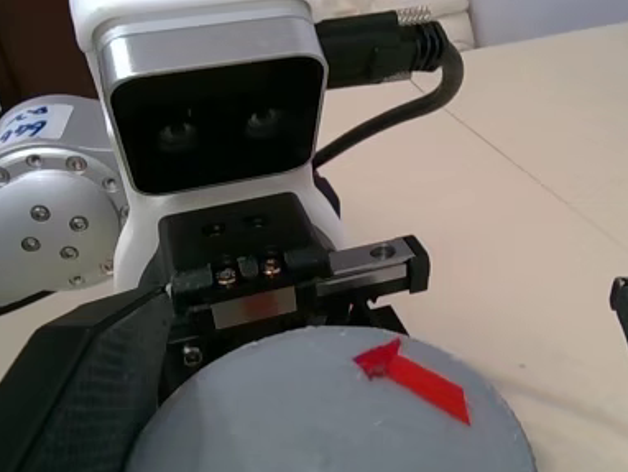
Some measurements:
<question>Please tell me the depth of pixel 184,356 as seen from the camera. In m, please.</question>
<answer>0.141 meters</answer>
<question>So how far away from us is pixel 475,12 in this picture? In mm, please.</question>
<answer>1101 millimeters</answer>
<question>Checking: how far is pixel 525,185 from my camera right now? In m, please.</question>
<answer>0.468 meters</answer>
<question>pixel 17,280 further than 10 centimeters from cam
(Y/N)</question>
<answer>Y</answer>
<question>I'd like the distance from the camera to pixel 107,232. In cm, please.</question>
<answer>22.0 centimeters</answer>
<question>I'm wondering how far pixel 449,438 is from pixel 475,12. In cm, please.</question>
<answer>113.2 centimeters</answer>
